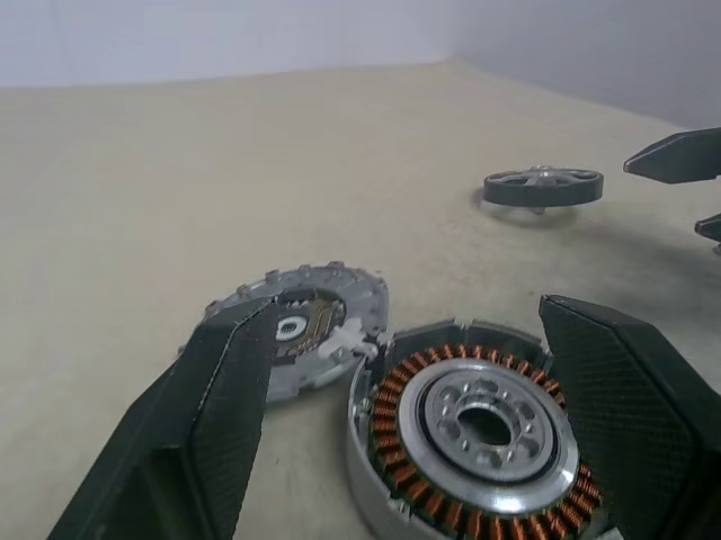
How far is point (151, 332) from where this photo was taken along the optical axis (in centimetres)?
20.0

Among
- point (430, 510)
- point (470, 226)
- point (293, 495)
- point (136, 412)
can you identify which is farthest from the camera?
point (470, 226)

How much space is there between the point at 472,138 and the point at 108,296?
1.283 feet

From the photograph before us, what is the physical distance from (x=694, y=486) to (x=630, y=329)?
0.99 inches

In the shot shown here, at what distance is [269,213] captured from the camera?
0.991ft

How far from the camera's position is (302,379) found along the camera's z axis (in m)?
0.165

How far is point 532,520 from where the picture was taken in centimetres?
12.1

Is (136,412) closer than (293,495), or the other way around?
(136,412)

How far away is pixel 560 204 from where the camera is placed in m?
0.303

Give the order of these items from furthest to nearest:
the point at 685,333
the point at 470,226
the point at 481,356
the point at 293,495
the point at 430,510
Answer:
the point at 470,226, the point at 685,333, the point at 481,356, the point at 293,495, the point at 430,510

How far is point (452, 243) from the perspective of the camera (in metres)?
0.284

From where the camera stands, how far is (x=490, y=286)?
24.8 centimetres

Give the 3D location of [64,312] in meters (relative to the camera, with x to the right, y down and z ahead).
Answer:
(-0.139, 0.018, 0.205)

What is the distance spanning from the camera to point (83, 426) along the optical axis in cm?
15.8

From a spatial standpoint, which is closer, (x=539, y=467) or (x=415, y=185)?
(x=539, y=467)

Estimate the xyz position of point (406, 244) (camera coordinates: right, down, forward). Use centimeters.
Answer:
(2.7, -1.8, 27.8)

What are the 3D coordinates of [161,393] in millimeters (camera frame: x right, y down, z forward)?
(-29, 17, 64)

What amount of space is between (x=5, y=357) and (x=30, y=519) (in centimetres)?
7.9

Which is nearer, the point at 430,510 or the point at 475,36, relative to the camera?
the point at 430,510

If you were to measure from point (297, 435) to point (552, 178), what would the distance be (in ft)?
0.839

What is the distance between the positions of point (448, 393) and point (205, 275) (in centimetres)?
14.8

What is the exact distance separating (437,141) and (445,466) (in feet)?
1.279

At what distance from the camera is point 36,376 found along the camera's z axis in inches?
6.85
